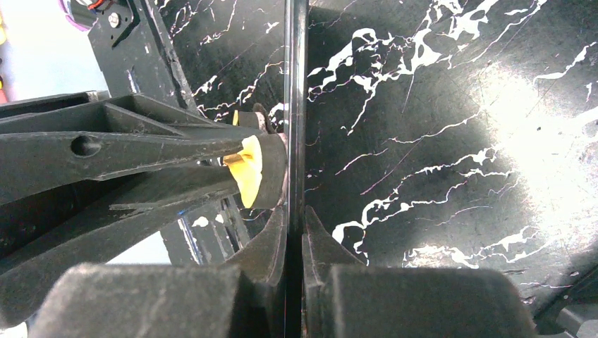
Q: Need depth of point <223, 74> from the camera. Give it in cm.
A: 34.0 cm
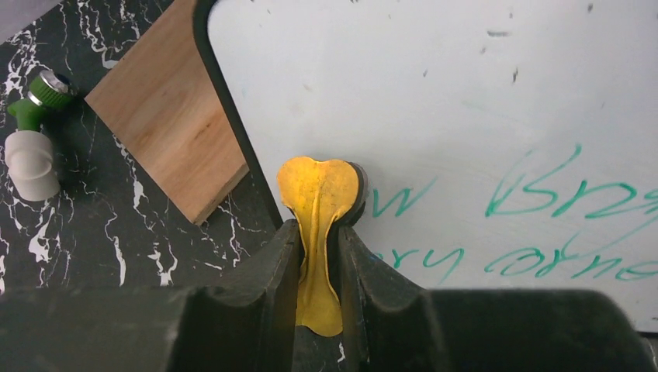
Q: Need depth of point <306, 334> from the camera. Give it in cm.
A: 24.2 cm
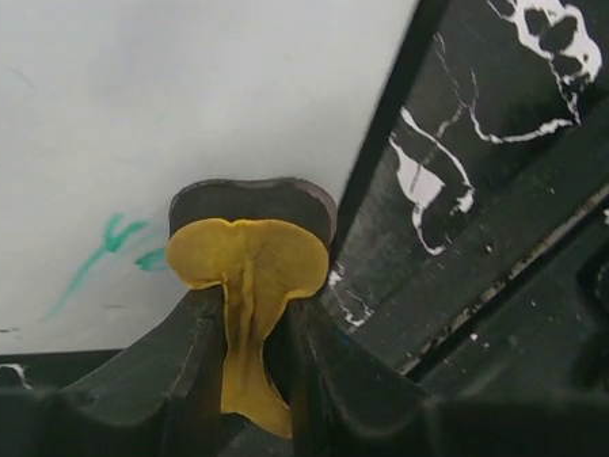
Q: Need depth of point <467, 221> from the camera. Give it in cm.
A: 21.9 cm
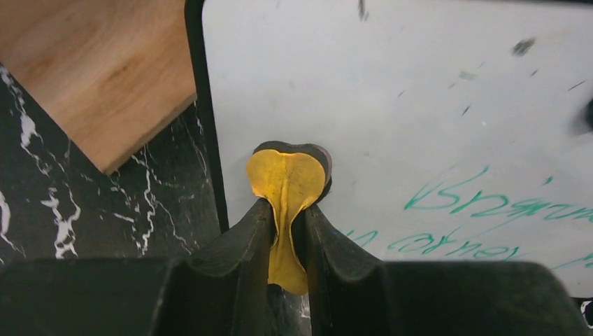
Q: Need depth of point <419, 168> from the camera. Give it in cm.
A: 14.7 cm
